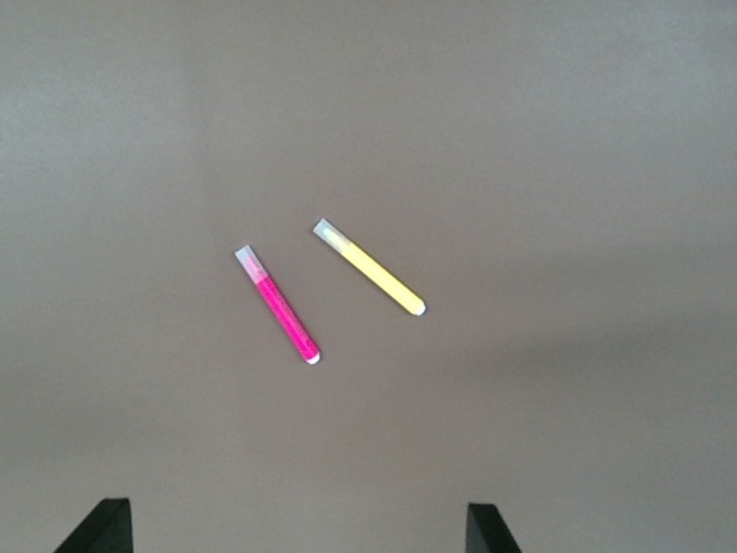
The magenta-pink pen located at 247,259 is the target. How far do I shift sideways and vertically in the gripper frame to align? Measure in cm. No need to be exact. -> left 8 centimeters, then up 6 centimeters
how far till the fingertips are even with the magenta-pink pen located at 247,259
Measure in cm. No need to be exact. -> about 39 centimeters
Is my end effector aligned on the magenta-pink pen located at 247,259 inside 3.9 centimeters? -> no
